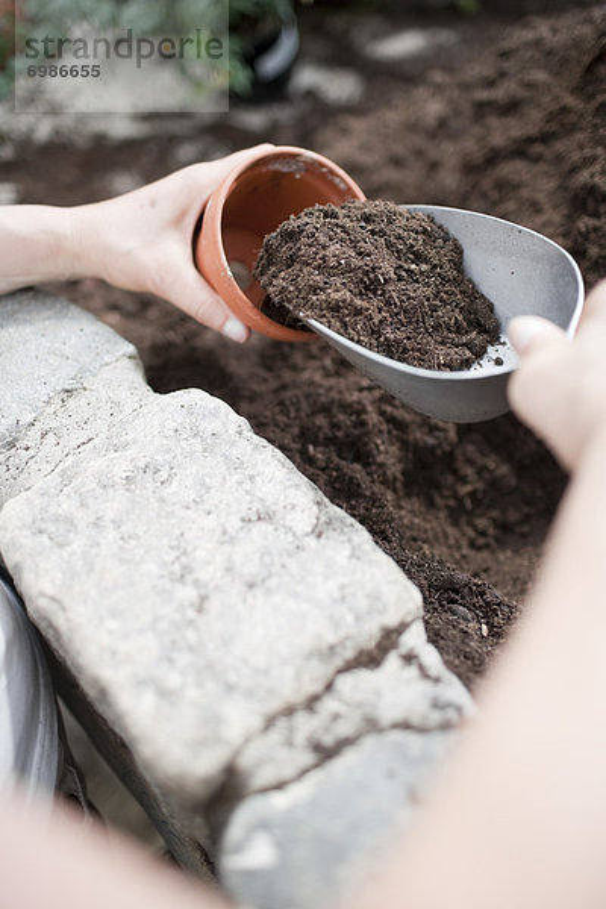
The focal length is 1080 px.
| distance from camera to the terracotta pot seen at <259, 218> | 596 mm |
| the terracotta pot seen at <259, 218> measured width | 91 mm |
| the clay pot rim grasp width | 92 mm |
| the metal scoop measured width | 102 mm |
